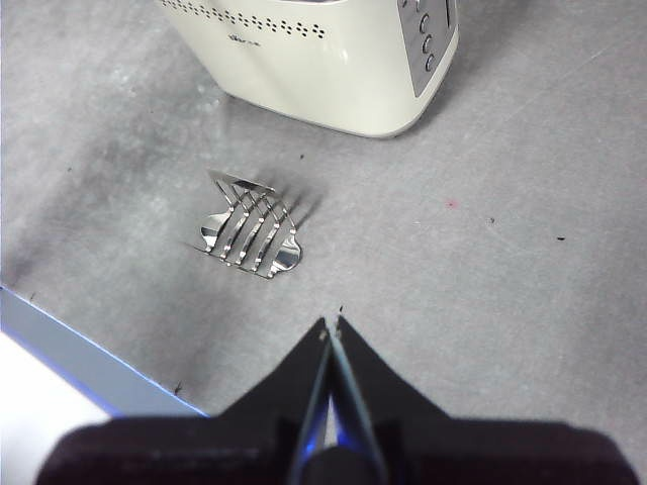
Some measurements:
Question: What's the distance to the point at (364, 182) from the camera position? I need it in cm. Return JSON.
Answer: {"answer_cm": 43.4}

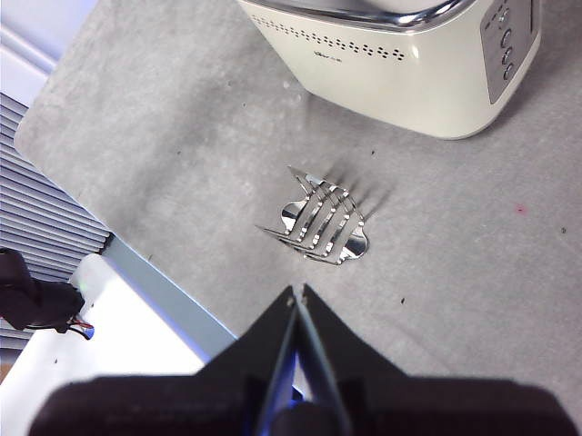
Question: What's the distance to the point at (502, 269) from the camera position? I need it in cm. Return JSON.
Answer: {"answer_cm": 36.1}

